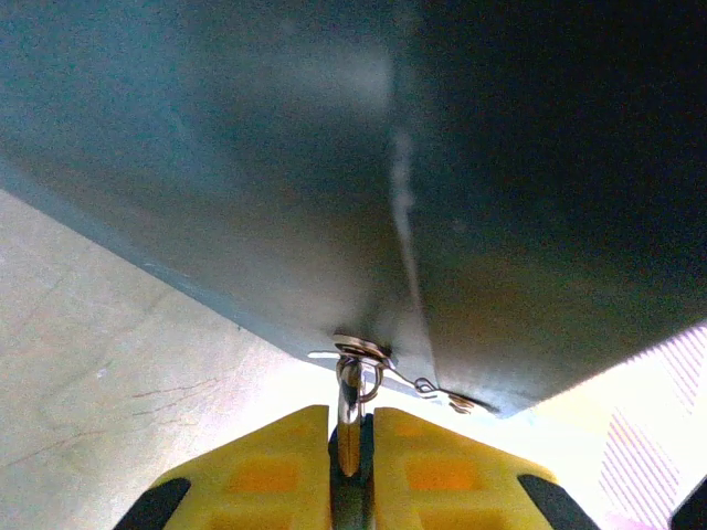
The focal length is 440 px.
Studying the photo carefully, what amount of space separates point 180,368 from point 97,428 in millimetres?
23

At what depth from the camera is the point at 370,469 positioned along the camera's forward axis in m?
0.065

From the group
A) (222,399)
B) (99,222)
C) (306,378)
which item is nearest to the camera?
(99,222)

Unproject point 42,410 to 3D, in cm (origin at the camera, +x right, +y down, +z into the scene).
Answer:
(-5.0, 2.4, 7.1)

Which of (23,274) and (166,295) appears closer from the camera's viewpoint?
(23,274)

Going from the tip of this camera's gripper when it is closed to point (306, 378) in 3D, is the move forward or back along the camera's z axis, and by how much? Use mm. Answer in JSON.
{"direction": "forward", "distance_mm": 89}

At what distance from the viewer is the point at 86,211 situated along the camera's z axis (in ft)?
0.206

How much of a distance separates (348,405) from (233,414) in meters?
0.066

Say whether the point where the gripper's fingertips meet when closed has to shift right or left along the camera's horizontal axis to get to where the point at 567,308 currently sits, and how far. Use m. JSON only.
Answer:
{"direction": "right", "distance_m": 0.022}

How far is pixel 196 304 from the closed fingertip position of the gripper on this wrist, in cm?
4.6

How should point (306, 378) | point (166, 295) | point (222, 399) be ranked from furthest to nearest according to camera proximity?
point (306, 378) → point (222, 399) → point (166, 295)

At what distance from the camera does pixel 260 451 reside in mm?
70

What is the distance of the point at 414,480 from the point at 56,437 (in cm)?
6.2

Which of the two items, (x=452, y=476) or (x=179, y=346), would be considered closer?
(x=452, y=476)

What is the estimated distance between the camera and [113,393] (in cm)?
8.5

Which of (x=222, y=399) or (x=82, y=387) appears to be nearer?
(x=82, y=387)

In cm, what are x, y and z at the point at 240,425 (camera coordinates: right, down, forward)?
(-3.4, 5.1, 13.7)

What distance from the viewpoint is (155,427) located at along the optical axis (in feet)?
0.323

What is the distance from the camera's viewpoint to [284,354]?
0.512ft

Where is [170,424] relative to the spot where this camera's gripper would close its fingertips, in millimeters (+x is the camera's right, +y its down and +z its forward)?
(-43, 3, 11)

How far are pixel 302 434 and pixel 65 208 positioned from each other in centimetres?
5.2

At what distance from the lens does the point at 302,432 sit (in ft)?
0.249

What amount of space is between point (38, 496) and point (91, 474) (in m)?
0.010

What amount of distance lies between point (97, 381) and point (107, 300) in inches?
0.62

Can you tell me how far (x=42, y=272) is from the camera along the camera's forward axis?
0.215 ft

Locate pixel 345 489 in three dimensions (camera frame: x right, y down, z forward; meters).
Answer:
(0.000, 0.033, 0.063)

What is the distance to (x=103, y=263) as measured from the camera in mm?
75
